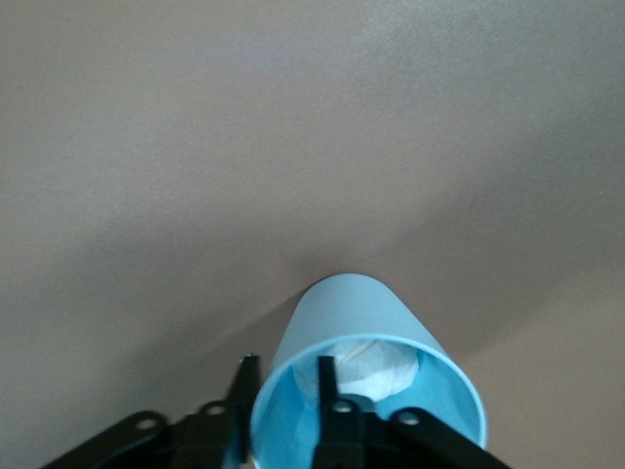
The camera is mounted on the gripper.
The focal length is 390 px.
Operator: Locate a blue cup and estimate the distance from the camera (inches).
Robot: x=346, y=313, 5.4 inches
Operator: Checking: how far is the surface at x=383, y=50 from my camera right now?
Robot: 6.8 inches.
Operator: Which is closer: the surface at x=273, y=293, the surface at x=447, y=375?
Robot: The surface at x=447, y=375.
